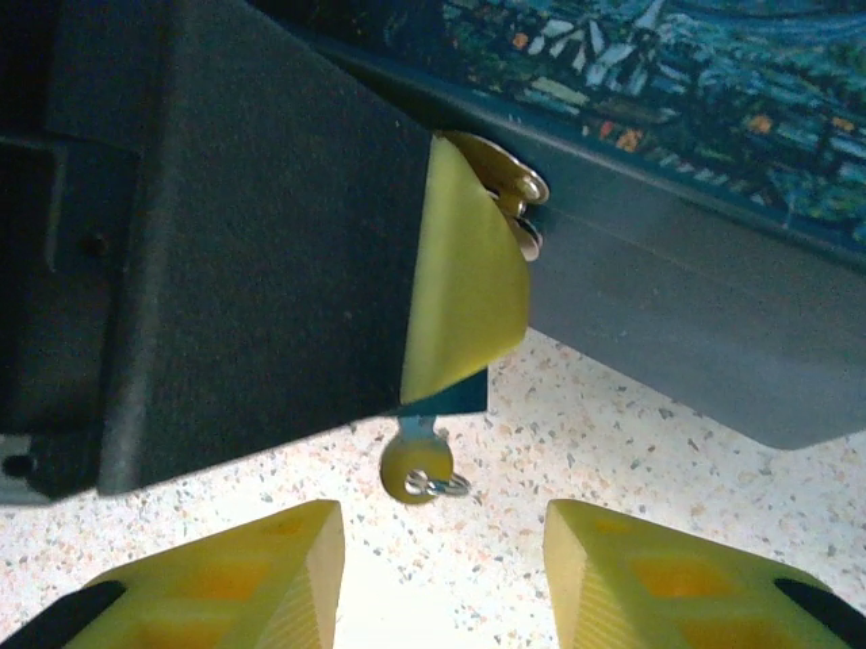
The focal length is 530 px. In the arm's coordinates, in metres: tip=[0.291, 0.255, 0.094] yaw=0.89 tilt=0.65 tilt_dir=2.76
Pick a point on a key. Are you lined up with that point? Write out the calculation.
Key: pixel (409, 467)
Going straight down, the gripper lands at: (499, 474)
Gap right in the image ≈ -0.006 m
Gap up in the image ≈ 0.011 m
Image right, in the arm's axes = (cos(yaw), sin(yaw)) = (cos(0.89), sin(0.89)) = (0.629, 0.777)
Image up, in the arm's axes = (-sin(yaw), cos(yaw)) = (-0.777, 0.629)
Move = gap right · image right + gap up · image up = -0.006 · (0.629, 0.777) + 0.011 · (-0.777, 0.629) = (-0.012, 0.002) m
Target = tip + move = (0.291, 0.255) + (-0.012, 0.002) = (0.279, 0.257) m
Distance to move = √((-0.012)² + 0.002²) = 0.012 m
Lined up (within 0.02 m)? 0.012 < 0.02, so yes
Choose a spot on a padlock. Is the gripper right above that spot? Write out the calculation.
Padlock: pixel (517, 189)
Going straight down, the gripper lands at: (499, 474)
Gap right in the image ≈ 0.017 m
Gap up in the image ≈ 0.056 m
Image right, in the arm's axes = (cos(yaw), sin(yaw)) = (cos(0.89), sin(0.89)) = (0.629, 0.777)
Image up, in the arm's axes = (-sin(yaw), cos(yaw)) = (-0.777, 0.629)
Move = gap right · image right + gap up · image up = 0.017 · (0.629, 0.777) + 0.056 · (-0.777, 0.629) = (-0.033, 0.048) m
Target = tip + move = (0.291, 0.255) + (-0.033, 0.048) = (0.258, 0.303) m
Distance to move = √((-0.033)² + 0.048²) = 0.058 m
Lined up (within 0.02 m)? 0.058 ≥ 0.02, so no
